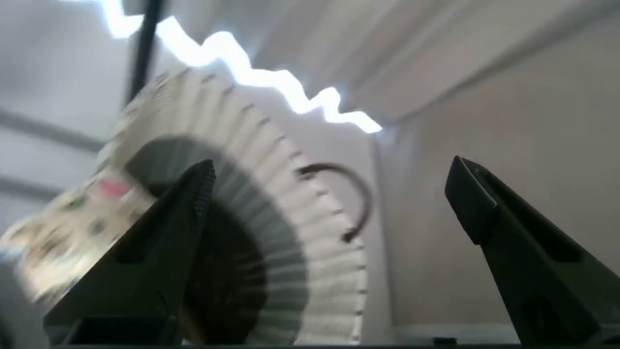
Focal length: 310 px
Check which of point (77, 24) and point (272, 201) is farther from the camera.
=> point (77, 24)
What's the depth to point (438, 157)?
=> around 112.4 cm
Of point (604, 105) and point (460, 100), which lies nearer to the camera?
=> point (604, 105)
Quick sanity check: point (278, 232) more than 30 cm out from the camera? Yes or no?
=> yes
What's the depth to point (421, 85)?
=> around 114.4 cm
